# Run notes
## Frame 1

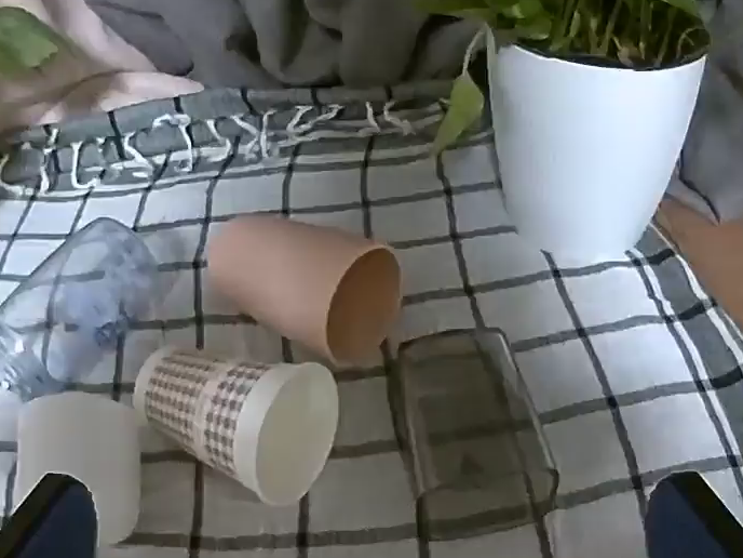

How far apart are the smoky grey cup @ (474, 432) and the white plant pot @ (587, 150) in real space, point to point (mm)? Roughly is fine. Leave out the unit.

172

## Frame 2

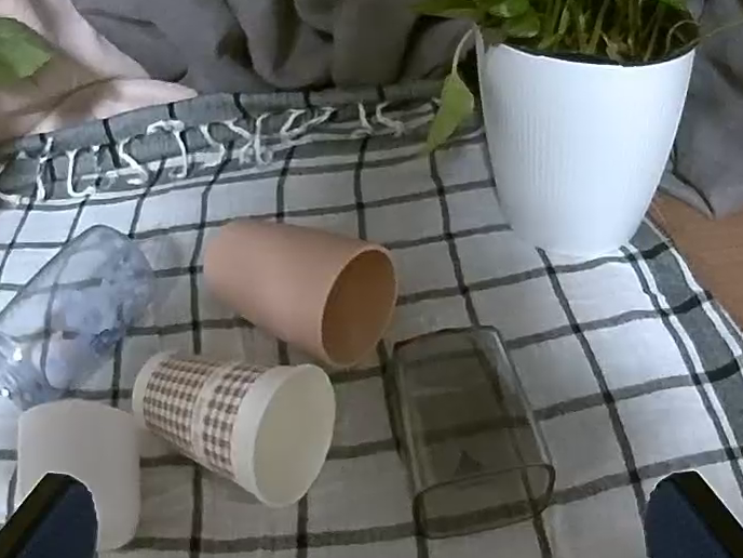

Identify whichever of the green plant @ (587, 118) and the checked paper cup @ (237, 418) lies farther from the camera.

green plant

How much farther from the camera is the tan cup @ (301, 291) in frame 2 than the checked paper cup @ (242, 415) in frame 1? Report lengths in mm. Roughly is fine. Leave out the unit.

62

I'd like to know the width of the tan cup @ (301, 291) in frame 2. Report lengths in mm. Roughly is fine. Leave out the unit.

66

